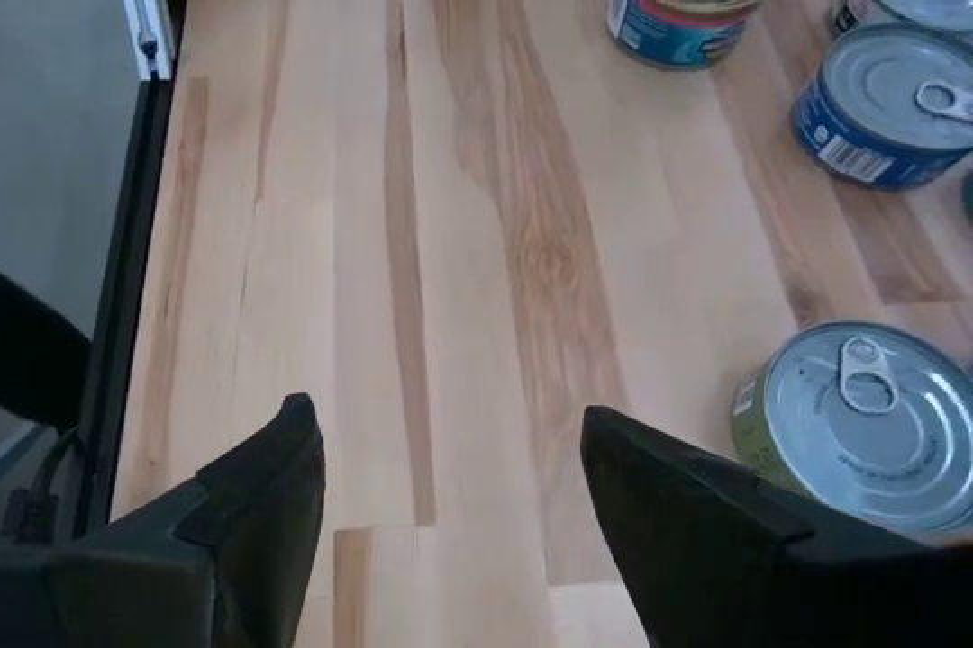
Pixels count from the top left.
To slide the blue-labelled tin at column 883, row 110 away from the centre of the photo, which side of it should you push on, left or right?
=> left
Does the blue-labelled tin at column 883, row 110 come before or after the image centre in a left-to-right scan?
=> after
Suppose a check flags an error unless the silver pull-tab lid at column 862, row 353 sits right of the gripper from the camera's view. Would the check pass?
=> yes
